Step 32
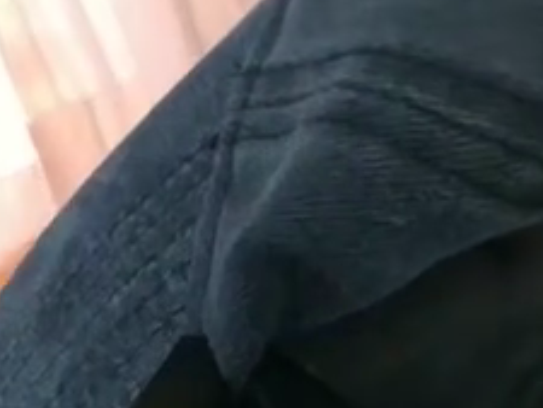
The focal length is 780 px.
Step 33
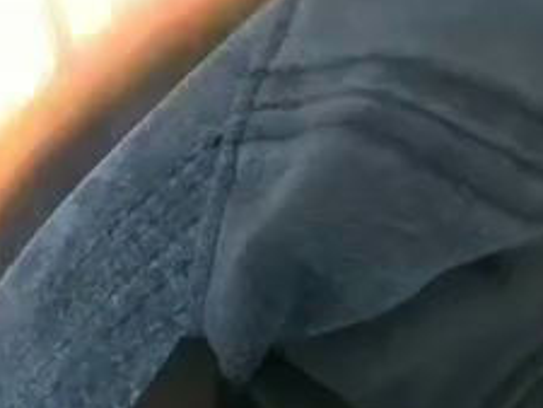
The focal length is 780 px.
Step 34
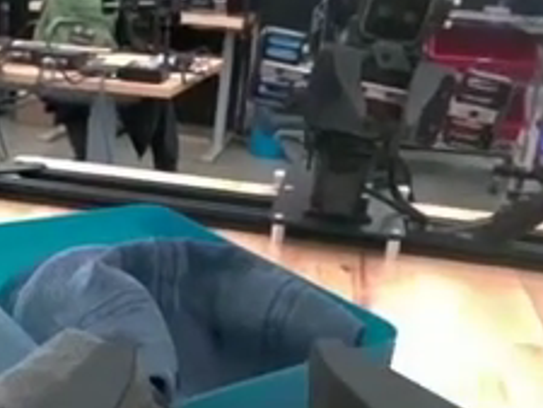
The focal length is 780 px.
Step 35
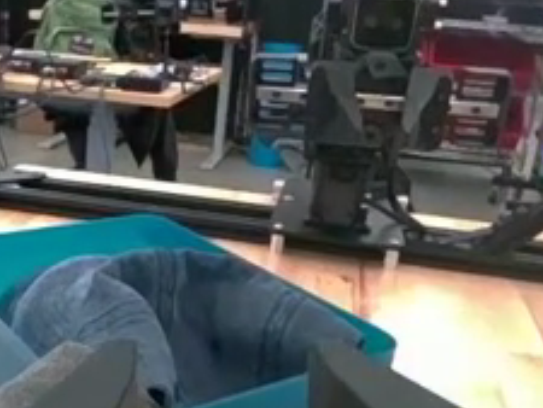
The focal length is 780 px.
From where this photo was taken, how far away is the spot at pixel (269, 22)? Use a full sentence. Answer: The spot at pixel (269, 22) lies at roughly 526.9 cm from the camera.
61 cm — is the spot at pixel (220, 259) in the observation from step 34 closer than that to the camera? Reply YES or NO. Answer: YES
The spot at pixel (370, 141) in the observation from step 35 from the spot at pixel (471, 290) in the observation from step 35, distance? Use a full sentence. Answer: The Euclidean distance from the spot at pixel (370, 141) in the observation from step 35 to the spot at pixel (471, 290) in the observation from step 35 measures 16.5 cm.
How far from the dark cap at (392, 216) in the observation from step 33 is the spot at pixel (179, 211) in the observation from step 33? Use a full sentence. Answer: A string stretched from the spot at pixel (179, 211) in the observation from step 33 to the dark cap at (392, 216) in the observation from step 33 would measure 2.9 cm.
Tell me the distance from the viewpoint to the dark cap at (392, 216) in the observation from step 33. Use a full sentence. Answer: The camera depth at the dark cap at (392, 216) in the observation from step 33 is 10.9 cm.
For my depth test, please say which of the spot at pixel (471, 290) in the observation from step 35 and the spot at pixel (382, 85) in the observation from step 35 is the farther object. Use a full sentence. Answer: Depth comparison of the spot at pixel (471, 290) in the observation from step 35 and the spot at pixel (382, 85) in the observation from step 35: the farther is the spot at pixel (471, 290) in the observation from step 35.
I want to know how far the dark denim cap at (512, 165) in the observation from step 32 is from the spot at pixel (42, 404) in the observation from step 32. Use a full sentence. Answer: In the real scene, the dark denim cap at (512, 165) in the observation from step 32 and the spot at pixel (42, 404) in the observation from step 32 are separated by 7.5 cm, point to point.
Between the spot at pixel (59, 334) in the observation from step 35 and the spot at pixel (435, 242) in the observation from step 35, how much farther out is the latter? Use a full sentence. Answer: Along the viewing axis, the spot at pixel (435, 242) in the observation from step 35 lies beyond the spot at pixel (59, 334) in the observation from step 35 by 38.5 cm.
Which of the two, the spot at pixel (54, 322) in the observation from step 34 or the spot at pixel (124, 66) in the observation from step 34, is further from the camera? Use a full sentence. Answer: Looking at the spot at pixel (54, 322) in the observation from step 34 and the spot at pixel (124, 66) in the observation from step 34, the one further back is the spot at pixel (124, 66) in the observation from step 34.
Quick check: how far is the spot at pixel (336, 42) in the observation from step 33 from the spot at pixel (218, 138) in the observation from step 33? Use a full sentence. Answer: The spot at pixel (218, 138) in the observation from step 33 lies at a distance from the spot at pixel (336, 42) in the observation from step 33 of about 2.1 cm.
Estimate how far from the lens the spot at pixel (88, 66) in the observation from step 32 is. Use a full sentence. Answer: The camera is separated from the spot at pixel (88, 66) in the observation from step 32 by 23.2 cm.
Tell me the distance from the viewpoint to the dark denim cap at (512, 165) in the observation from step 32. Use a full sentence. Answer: The camera's distance to the dark denim cap at (512, 165) in the observation from step 32 comes out to 10.9 cm.
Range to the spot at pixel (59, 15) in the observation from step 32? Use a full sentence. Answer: The camera's distance to the spot at pixel (59, 15) in the observation from step 32 comes out to 23.1 cm.
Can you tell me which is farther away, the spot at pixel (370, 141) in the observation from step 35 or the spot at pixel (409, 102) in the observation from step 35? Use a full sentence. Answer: Of the spot at pixel (370, 141) in the observation from step 35 and the spot at pixel (409, 102) in the observation from step 35, the camera is farther from the spot at pixel (370, 141) in the observation from step 35.
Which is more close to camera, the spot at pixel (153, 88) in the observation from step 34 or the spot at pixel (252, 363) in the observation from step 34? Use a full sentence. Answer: Of the spot at pixel (153, 88) in the observation from step 34 and the spot at pixel (252, 363) in the observation from step 34, the shallower in depth is the spot at pixel (252, 363) in the observation from step 34.
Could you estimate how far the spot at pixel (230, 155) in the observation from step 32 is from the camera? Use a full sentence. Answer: From where the picture was taken, the spot at pixel (230, 155) in the observation from step 32 is about 11.2 cm away.
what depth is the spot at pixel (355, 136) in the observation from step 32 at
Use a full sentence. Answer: From the lens, the spot at pixel (355, 136) in the observation from step 32 is about 10.7 cm away.
